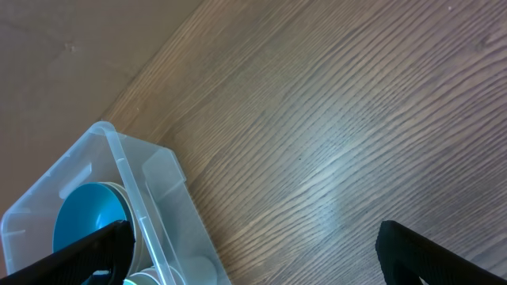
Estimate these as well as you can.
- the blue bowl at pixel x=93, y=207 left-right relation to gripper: left
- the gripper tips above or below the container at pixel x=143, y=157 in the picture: below
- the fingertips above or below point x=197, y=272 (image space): above
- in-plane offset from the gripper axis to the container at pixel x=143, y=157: left: 17.4 centimeters / down: 12.2 centimeters
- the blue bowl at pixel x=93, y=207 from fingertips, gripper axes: left: 26.8 centimeters / down: 20.9 centimeters / forward: 27.3 centimeters
